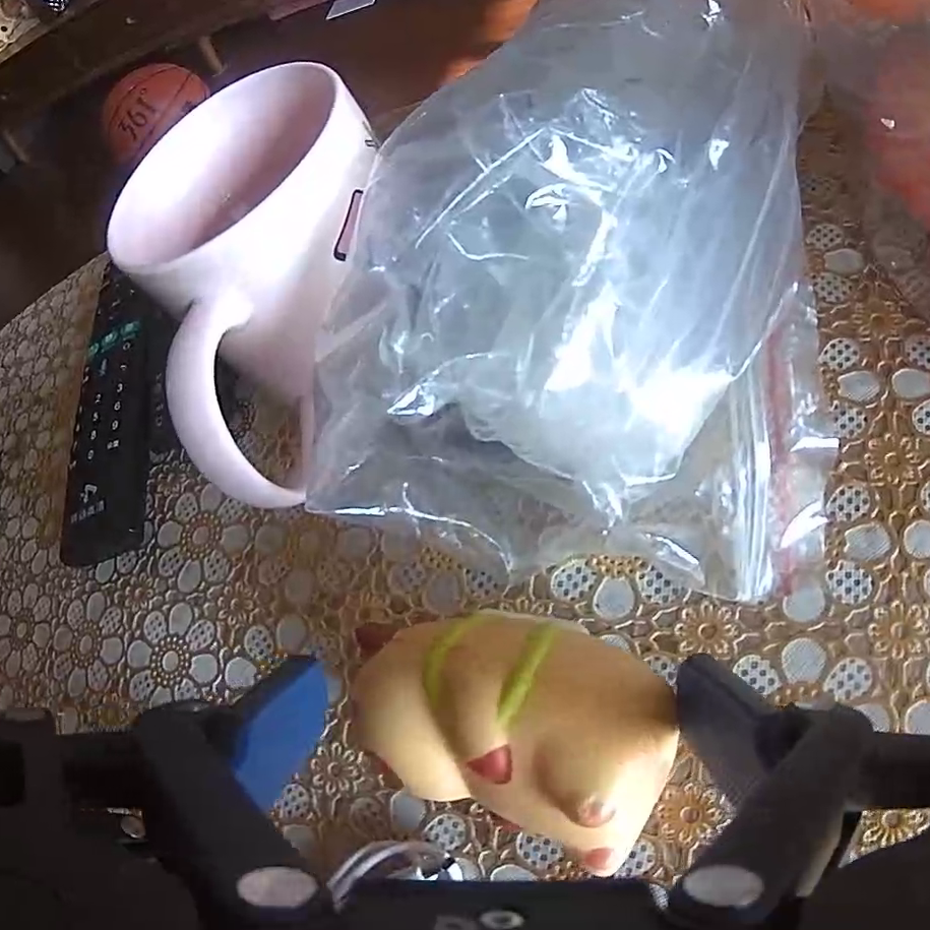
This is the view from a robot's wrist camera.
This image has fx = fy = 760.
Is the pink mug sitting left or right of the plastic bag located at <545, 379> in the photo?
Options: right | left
left
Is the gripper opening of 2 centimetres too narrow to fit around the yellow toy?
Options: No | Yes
Yes
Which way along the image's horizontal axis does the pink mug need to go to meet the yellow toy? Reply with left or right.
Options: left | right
right
